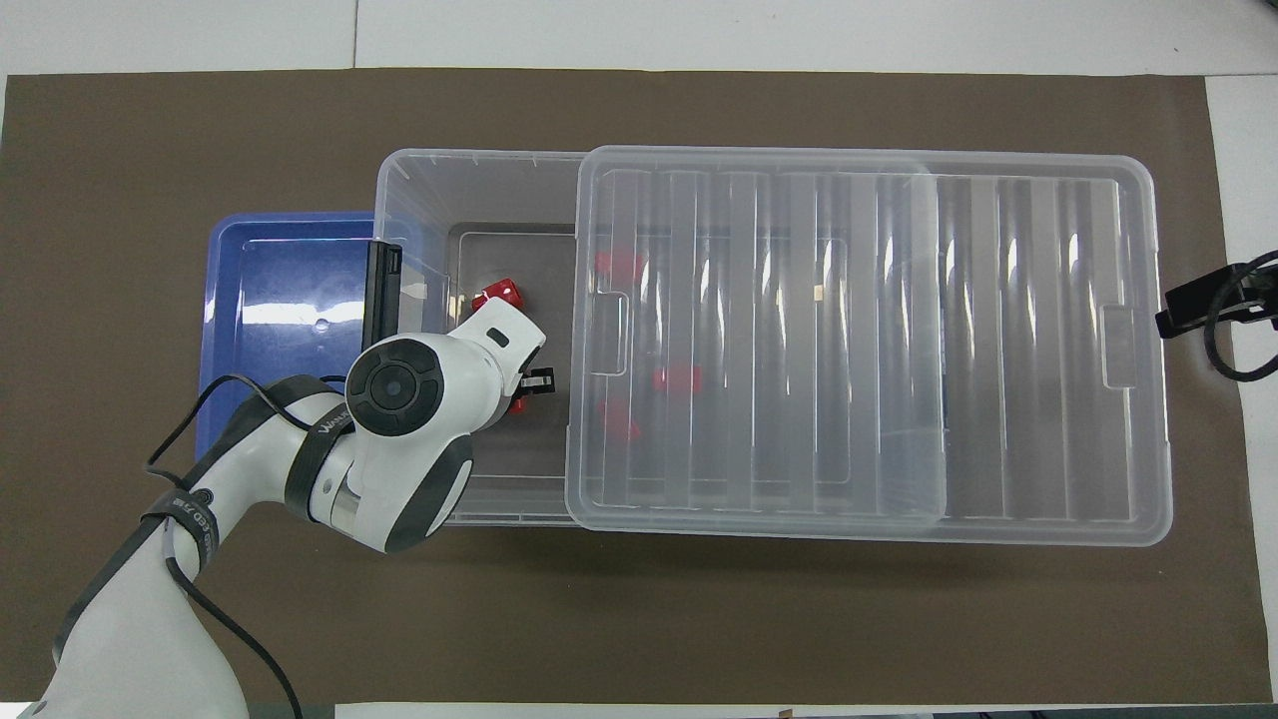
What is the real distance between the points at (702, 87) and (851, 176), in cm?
29.0
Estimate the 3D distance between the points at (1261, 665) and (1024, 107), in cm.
73.5
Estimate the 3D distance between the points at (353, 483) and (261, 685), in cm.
48.4
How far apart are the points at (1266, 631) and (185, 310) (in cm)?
137.5
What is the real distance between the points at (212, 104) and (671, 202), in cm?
65.0
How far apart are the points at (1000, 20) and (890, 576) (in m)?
0.740
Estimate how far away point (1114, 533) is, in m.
0.643
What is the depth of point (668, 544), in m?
0.838
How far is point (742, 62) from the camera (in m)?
0.903
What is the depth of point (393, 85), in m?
0.893
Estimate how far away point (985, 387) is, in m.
0.673
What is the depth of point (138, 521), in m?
0.840
